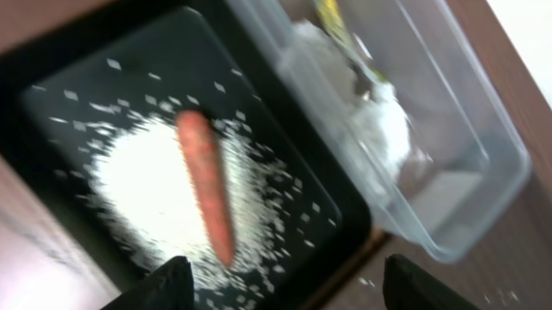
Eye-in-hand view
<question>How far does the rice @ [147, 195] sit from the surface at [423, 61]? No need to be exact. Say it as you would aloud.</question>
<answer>twenty-eight centimetres</answer>
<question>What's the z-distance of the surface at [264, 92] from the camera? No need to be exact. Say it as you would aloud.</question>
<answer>twenty-nine centimetres</answer>
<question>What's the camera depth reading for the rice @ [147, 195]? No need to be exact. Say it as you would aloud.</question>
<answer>twenty-six centimetres</answer>
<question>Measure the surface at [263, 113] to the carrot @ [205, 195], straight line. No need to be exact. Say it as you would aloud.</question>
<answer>nine centimetres</answer>
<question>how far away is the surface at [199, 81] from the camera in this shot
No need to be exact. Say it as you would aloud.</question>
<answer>twenty-eight centimetres</answer>
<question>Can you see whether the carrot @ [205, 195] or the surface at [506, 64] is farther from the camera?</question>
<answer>the surface at [506, 64]</answer>
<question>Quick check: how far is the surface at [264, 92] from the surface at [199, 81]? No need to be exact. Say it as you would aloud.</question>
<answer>six centimetres</answer>
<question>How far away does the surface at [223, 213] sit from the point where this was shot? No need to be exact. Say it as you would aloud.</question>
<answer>twenty-six centimetres</answer>
